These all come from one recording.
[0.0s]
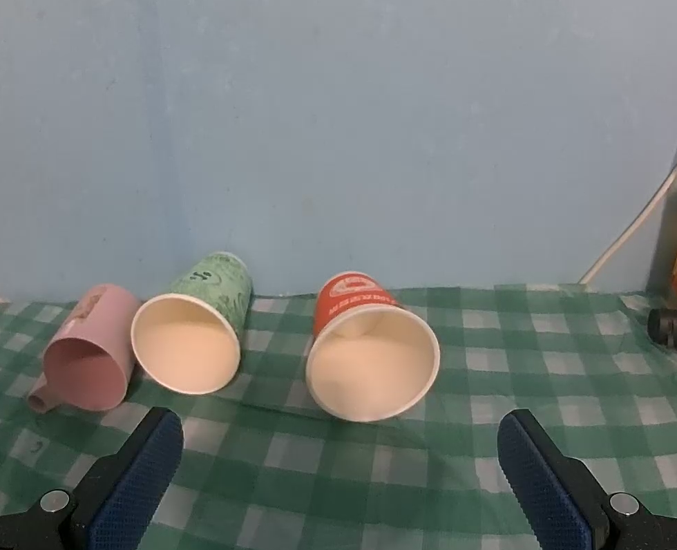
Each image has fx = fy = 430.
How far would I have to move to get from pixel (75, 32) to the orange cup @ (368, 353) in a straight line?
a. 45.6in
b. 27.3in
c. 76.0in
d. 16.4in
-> d. 16.4in
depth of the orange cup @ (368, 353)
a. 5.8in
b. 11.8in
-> b. 11.8in
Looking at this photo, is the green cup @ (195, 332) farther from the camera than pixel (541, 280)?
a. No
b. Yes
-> a. No
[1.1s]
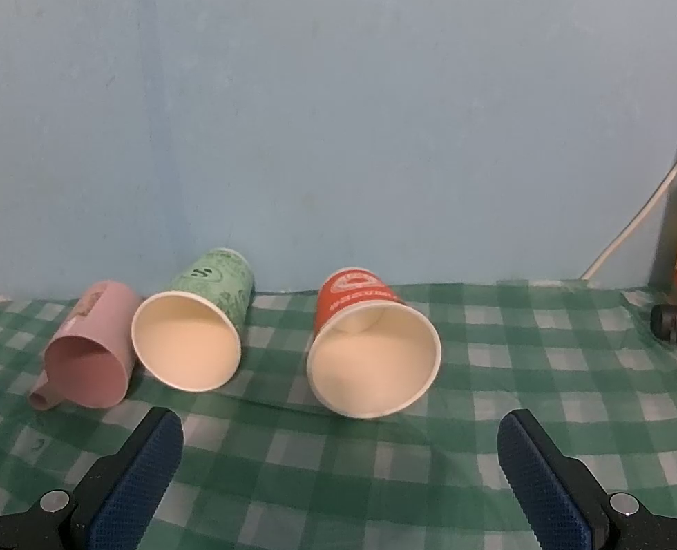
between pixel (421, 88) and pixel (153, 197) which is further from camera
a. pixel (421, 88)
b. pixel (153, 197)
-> b. pixel (153, 197)
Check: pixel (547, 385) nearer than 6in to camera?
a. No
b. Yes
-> a. No
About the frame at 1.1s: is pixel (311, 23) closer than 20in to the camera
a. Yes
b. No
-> a. Yes
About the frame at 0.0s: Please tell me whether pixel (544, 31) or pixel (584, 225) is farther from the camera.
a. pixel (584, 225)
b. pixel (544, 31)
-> a. pixel (584, 225)
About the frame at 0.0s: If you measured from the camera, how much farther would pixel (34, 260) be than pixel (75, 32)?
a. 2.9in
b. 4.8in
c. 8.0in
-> b. 4.8in
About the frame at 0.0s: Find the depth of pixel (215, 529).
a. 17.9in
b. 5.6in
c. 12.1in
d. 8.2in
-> d. 8.2in
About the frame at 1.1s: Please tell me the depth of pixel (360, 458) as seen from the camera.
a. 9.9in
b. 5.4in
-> a. 9.9in
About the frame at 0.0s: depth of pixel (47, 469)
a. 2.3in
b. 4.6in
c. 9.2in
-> c. 9.2in
